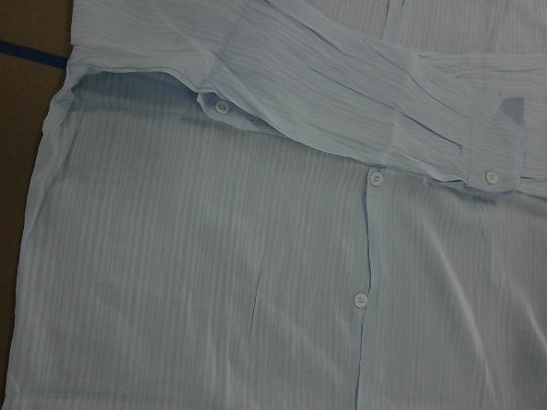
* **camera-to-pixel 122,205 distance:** 334 mm
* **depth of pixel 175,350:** 329 mm
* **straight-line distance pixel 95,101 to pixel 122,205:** 85 mm
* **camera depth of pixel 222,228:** 351 mm
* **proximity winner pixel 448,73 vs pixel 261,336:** pixel 261,336
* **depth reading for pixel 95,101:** 341 mm
